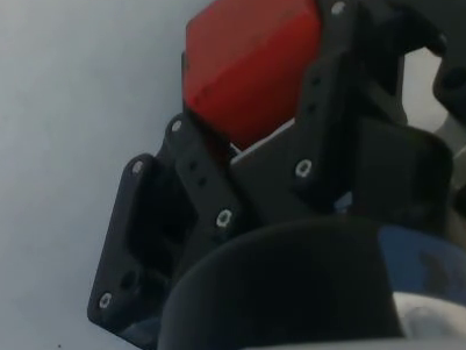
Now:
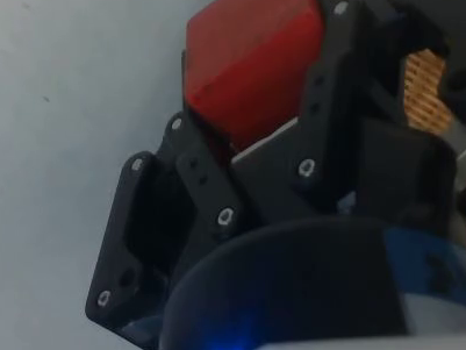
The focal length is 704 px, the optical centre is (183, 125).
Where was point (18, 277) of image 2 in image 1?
out of view
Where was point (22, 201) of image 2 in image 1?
out of view
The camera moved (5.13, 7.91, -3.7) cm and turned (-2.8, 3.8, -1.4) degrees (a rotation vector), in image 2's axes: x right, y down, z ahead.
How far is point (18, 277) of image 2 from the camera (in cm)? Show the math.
Same point in image 1: out of view, so can't triangulate
Depth by eye ≈ 58.1 cm
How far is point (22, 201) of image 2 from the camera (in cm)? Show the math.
Same point in image 1: out of view, so can't triangulate
Depth by eye ≈ 52.4 cm
